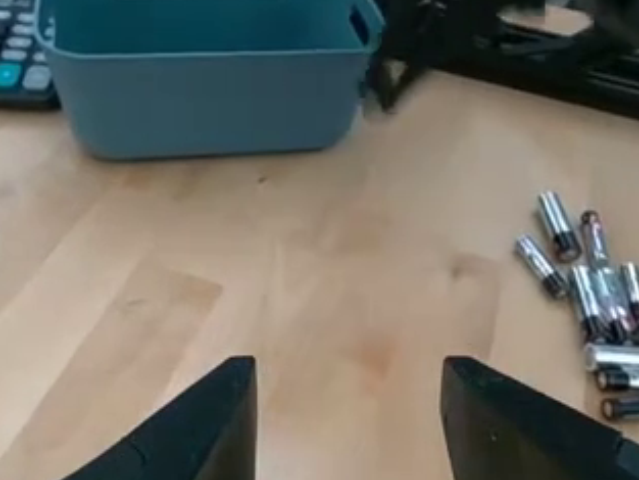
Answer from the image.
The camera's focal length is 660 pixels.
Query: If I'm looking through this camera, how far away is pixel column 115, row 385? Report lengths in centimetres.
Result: 29.6 centimetres
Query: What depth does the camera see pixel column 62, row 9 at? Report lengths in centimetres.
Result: 43.6 centimetres
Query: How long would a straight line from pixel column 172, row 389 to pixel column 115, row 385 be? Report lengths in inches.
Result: 1.0 inches
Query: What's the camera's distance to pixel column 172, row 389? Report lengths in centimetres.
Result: 29.8 centimetres
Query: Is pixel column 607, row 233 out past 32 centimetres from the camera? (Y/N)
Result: Y
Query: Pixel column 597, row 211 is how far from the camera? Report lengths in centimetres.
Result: 43.6 centimetres
